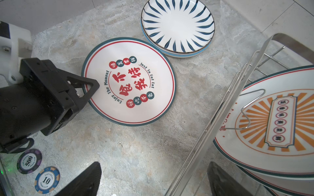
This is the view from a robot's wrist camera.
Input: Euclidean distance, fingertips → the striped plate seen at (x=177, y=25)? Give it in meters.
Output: 0.348 m
